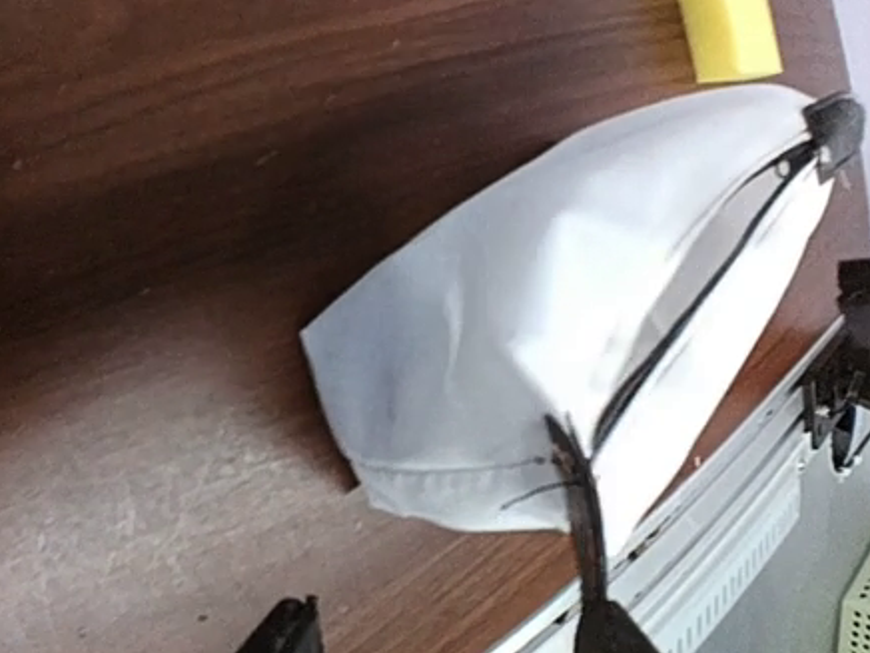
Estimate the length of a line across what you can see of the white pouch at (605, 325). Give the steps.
True size ≈ 8.6 cm
Opposite edges: (512, 175), (686, 454)
Size in the image = sqrt((686 - 512)^2 + (454 - 175)^2) = 329 px
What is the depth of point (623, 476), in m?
0.140
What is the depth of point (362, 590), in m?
0.221
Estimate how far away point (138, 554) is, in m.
0.172
